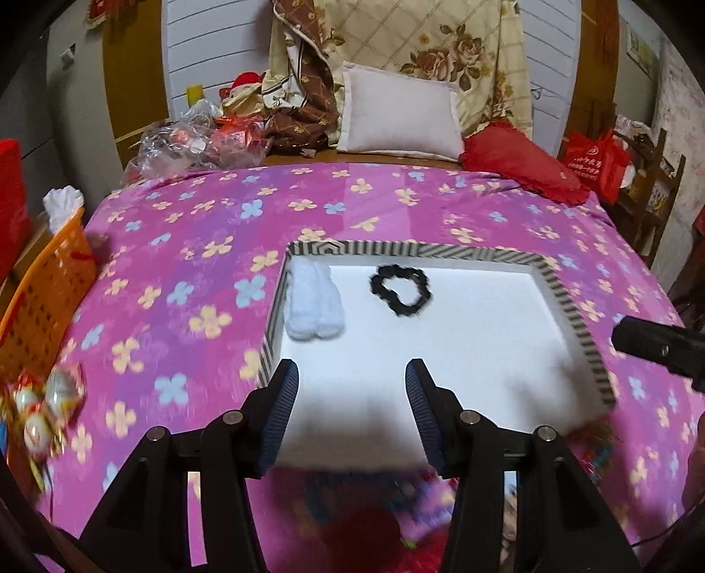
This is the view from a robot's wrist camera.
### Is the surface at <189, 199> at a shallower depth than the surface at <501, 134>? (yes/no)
yes

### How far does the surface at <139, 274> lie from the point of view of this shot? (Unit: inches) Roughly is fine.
12 in

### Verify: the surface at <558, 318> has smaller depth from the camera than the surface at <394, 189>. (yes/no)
yes

